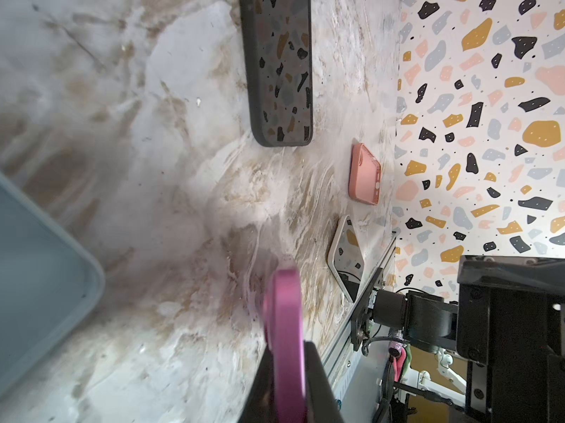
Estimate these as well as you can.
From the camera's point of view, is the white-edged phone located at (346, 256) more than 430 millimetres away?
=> no
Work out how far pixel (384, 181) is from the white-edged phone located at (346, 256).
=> ~279 millimetres
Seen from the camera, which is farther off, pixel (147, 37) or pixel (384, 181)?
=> pixel (384, 181)
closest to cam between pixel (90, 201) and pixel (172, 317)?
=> pixel (90, 201)
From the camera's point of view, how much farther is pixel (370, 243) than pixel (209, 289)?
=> ~319 millimetres
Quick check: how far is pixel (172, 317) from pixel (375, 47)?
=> ~463 millimetres
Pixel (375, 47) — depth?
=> ~401 millimetres
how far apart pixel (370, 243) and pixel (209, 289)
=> ~388 millimetres
